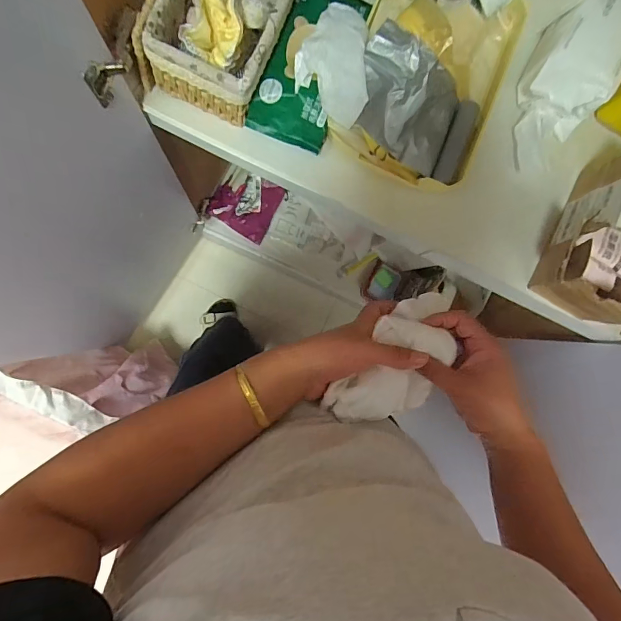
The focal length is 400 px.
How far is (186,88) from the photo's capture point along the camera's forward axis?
481mm

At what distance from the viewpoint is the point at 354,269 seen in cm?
114.2

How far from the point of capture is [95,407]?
0.765m

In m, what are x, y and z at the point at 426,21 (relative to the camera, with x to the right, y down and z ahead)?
(0.142, -0.354, 0.487)

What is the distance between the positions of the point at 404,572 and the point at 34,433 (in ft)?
2.501

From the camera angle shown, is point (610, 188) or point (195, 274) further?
point (195, 274)

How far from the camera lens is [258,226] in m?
1.114

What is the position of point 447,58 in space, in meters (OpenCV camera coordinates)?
(0.170, -0.314, 0.495)

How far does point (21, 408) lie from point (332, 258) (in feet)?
2.640

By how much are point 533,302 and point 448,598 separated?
52.4cm

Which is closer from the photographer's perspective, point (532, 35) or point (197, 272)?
point (532, 35)

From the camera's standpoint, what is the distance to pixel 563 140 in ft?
1.891

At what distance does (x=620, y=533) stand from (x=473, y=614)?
0.594m

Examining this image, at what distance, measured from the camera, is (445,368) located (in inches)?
14.84

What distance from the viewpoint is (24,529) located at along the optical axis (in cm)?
23.6

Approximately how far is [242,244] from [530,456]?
930 mm

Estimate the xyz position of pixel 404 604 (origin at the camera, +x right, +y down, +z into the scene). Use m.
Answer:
(0.035, 0.109, 0.150)

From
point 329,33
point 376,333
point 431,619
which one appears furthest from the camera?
point 329,33

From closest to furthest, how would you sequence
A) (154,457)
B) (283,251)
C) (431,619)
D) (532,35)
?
(431,619)
(154,457)
(532,35)
(283,251)

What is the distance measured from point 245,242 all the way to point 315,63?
28.03 inches

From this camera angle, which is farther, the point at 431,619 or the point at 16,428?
the point at 16,428

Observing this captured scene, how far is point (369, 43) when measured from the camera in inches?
17.60

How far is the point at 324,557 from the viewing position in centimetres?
16.8
